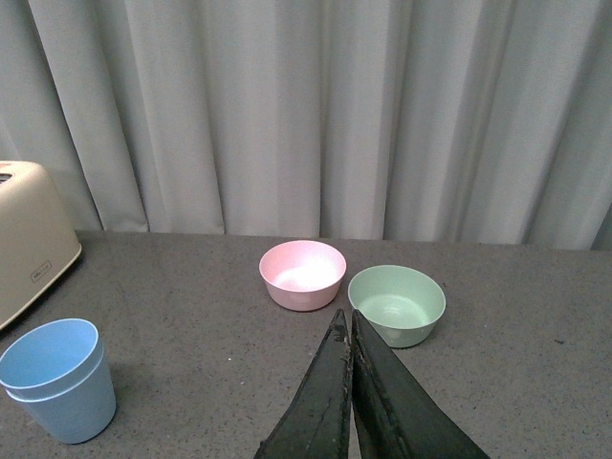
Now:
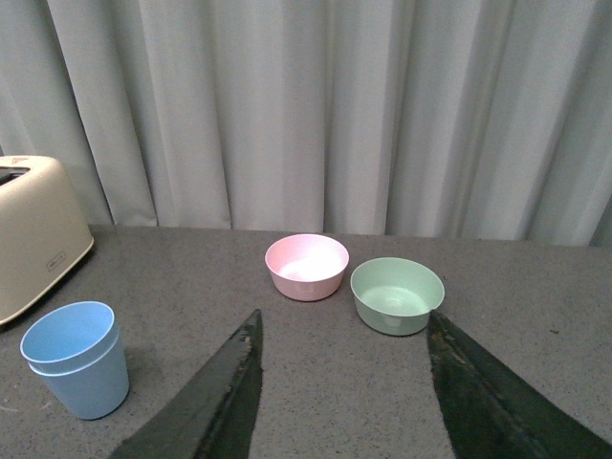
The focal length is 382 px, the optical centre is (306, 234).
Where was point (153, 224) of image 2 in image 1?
[144, 229]
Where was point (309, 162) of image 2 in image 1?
[304, 165]
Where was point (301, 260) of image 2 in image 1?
[297, 268]
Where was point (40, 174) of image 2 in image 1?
[23, 181]
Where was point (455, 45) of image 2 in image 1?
[455, 44]
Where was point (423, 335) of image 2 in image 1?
[423, 347]
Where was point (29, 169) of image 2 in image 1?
[10, 176]
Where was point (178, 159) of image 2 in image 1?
[168, 163]
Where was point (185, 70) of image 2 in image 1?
[175, 71]
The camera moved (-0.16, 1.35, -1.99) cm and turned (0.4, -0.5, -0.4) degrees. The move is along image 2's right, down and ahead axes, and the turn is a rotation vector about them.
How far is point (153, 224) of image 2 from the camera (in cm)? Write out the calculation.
Match in image 1: (144, 229)
Lens distortion: small
Corrected for the turn = (144, 229) rotated by (-0.4, 0.5, 0.4) degrees = (148, 231)
Parallax in y = 231 − 224 = 7 px, too small to triangulate
Depth ≈ 73.0 cm
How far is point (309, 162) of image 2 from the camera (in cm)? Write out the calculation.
Match in image 1: (304, 165)
Lens distortion: small
Corrected for the turn = (304, 165) rotated by (-0.4, 0.5, 0.4) degrees = (308, 168)
Parallax in y = 168 − 162 = 6 px, too small to triangulate
Depth ≈ 62.8 cm
